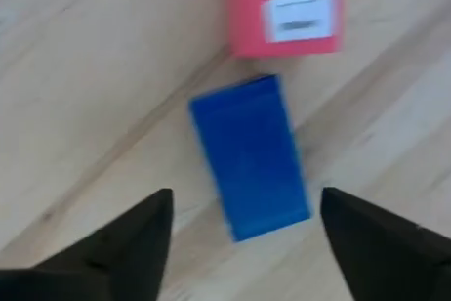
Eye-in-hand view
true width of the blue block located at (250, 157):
33 millimeters.
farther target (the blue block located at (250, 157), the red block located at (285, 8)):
The blue block.
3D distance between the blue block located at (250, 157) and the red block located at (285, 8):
54 millimeters.
